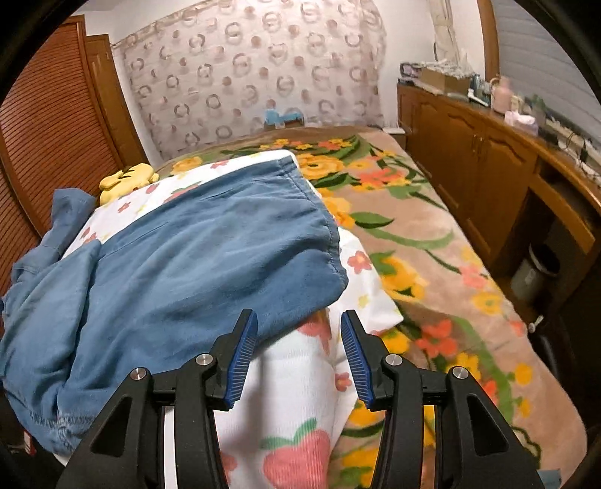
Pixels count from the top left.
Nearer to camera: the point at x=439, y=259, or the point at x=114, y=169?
Looks like the point at x=439, y=259.
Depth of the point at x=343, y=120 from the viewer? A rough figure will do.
1535 millimetres or so.
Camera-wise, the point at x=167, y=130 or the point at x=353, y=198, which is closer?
The point at x=353, y=198 is nearer.
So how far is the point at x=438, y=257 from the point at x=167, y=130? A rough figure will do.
My estimate is 2090 millimetres.
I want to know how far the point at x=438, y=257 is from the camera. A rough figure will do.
Approximately 423 millimetres.
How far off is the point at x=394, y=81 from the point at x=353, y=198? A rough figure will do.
~1508 millimetres
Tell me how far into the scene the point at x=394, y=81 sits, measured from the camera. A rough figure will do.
About 1274 millimetres from the camera.
